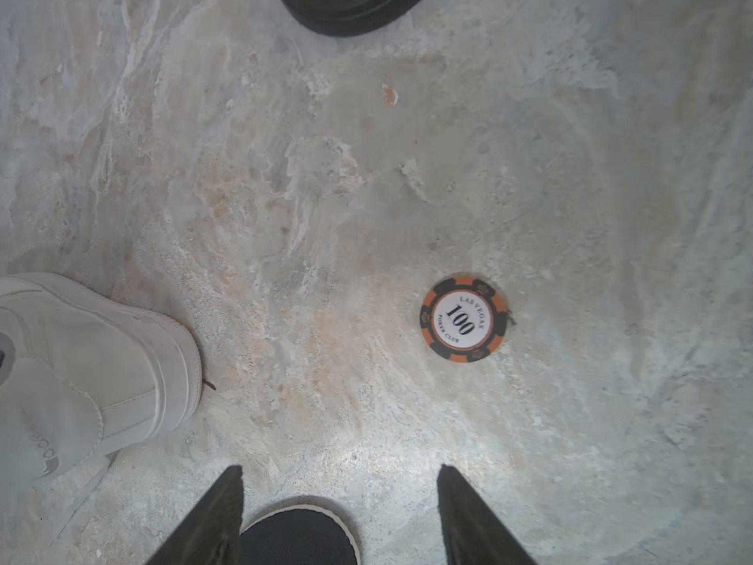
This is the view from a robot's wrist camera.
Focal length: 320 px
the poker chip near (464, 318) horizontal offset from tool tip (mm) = 61 to the right
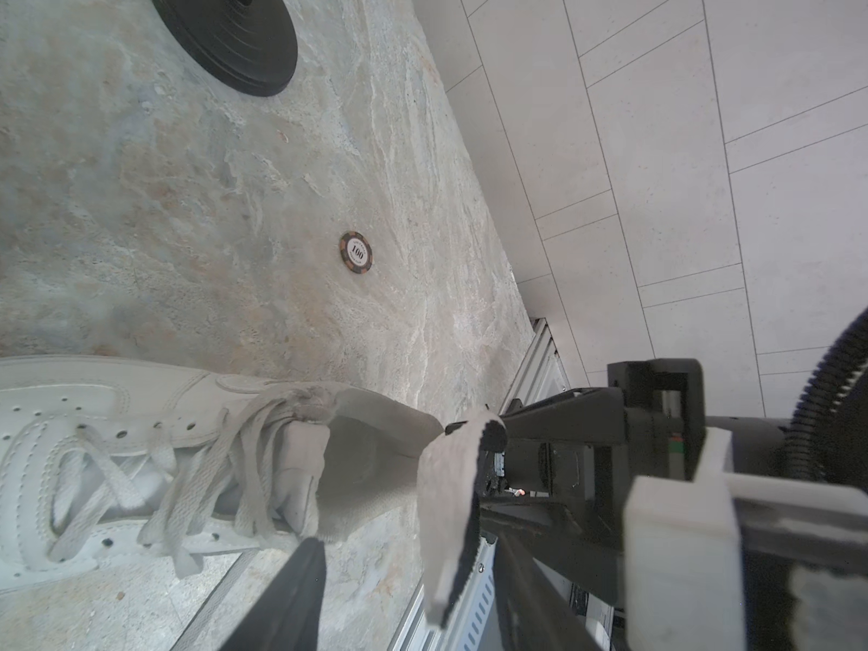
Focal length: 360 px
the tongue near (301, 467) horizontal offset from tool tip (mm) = 45 to the left
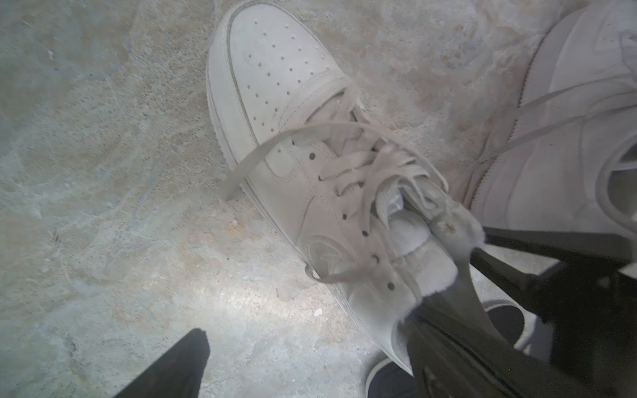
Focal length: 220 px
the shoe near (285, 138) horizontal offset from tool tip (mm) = 14 to the left
